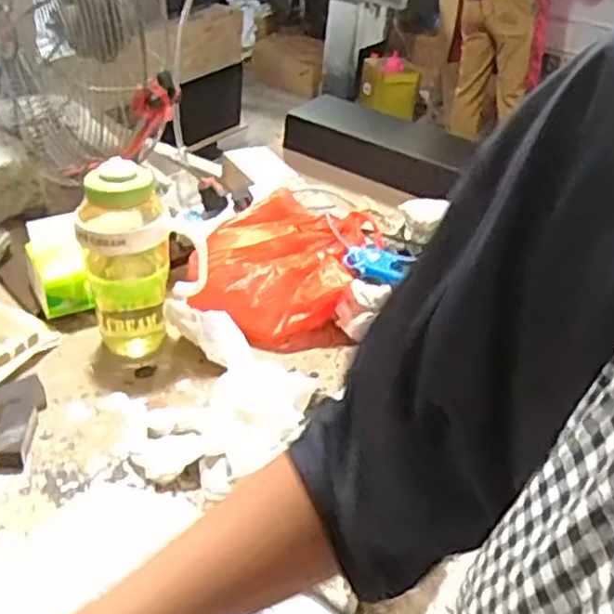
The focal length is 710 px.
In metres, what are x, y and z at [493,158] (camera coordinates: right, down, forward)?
(0.083, -0.066, 0.313)

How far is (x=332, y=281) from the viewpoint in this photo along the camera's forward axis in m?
0.837

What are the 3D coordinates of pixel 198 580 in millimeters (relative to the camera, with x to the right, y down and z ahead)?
(-56, 140, 369)

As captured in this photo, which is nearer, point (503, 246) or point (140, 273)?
point (503, 246)

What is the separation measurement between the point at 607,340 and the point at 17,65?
98.0 centimetres

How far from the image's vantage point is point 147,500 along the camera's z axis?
651 millimetres

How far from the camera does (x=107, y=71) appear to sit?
3.503 ft

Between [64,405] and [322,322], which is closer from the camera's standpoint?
[64,405]

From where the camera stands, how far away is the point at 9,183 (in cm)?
96.2

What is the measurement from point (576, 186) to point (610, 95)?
31 millimetres

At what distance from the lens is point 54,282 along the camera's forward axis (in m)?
0.830

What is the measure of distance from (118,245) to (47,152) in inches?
15.12

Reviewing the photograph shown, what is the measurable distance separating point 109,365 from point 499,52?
5.780ft

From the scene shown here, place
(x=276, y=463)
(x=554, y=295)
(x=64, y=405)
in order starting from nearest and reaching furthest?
(x=554, y=295)
(x=276, y=463)
(x=64, y=405)

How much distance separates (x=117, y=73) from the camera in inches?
42.75

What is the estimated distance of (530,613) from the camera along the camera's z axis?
23.5 centimetres

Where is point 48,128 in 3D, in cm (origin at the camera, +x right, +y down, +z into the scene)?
(-37.2, -25.7, 99.7)

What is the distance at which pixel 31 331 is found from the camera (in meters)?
0.818

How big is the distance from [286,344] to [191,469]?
218 millimetres

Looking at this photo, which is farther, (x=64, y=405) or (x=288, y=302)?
(x=288, y=302)

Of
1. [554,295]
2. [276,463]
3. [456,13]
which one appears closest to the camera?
[554,295]

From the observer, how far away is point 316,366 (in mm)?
816

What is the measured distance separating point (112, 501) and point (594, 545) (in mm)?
504
